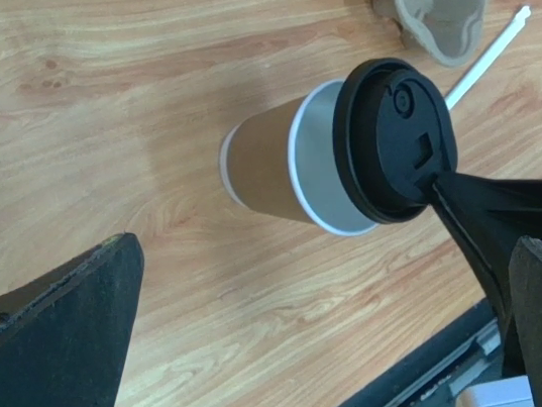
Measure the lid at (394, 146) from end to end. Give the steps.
Actual span ≈ 8.7 cm
Endpoints: (380, 58), (407, 220)
Span in the image = √((407 - 380)² + (220 - 58)²) = 164 px
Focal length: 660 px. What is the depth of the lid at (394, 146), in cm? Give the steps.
Depth = focal length · actual span / span in the image = 660 · 8.7 / 164 = 35.0 cm
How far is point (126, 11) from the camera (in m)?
0.388
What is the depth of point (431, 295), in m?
0.557
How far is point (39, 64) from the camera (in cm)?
35.2
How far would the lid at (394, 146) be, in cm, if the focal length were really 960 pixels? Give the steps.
Depth = focal length · actual span / span in the image = 960 · 8.7 / 164 = 50.9 cm
